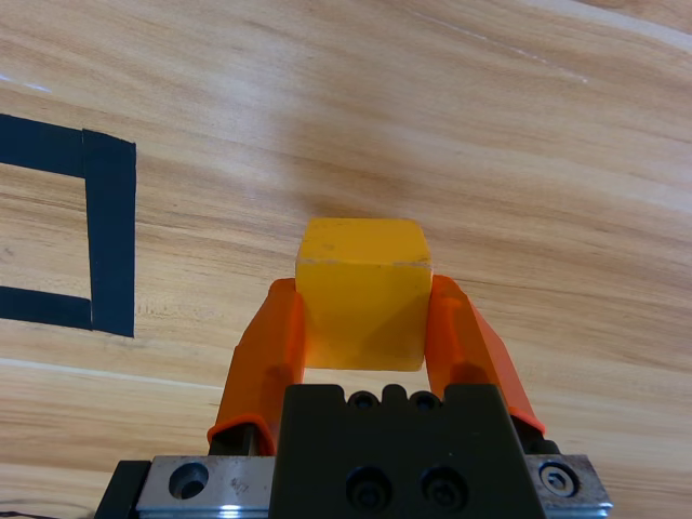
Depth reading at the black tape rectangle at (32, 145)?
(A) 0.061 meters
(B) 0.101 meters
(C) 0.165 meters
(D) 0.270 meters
C
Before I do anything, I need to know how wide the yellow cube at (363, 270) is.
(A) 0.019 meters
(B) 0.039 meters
B
